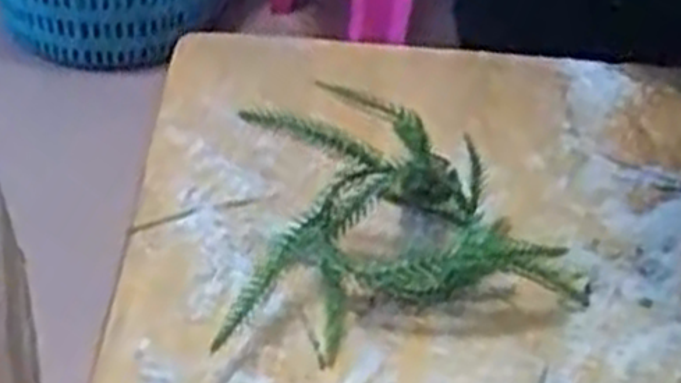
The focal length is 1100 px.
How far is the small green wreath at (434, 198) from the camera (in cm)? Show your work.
Endpoints: (237, 295), (590, 295)
Actual span ≈ 13.7 cm
Span in pixels = 590 − 237 = 353 px
Depth = focal length × actual span / span in pixels = 1100 × 13.7 / 353 = 42.7 cm
